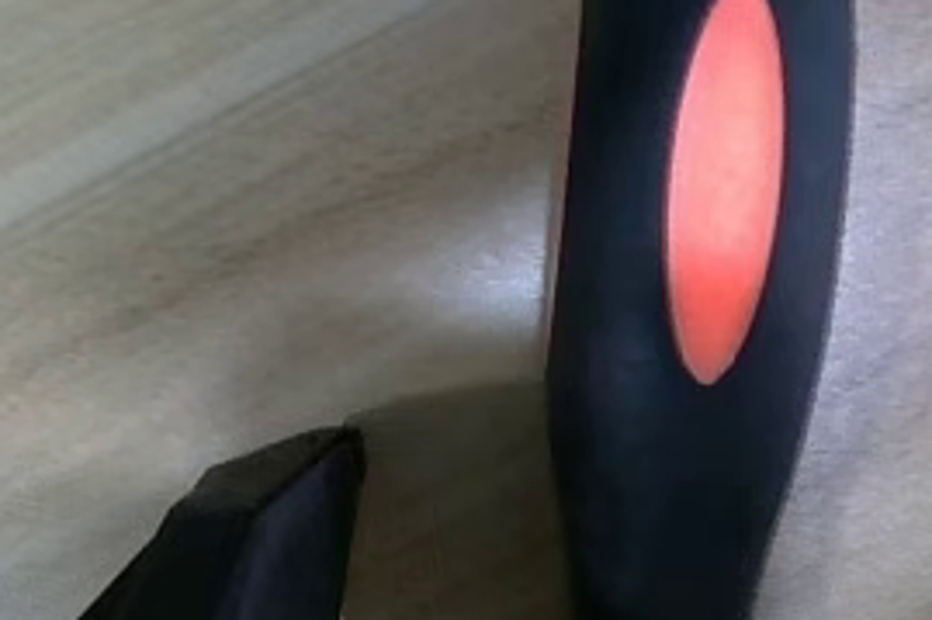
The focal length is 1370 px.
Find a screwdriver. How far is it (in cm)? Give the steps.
Pixel: (711, 105)
Opposite edges: (550, 357), (812, 383)
Size in the image = √((812 − 550)² + (383 − 357)²) = 263 px
True size ≈ 2.1 cm
Distance = focal length × true size ÷ size in the image = 1370 × 2.1 ÷ 263 = 10.9 cm
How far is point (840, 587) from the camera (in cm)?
12.7
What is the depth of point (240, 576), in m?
0.094
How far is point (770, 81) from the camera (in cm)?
10.4
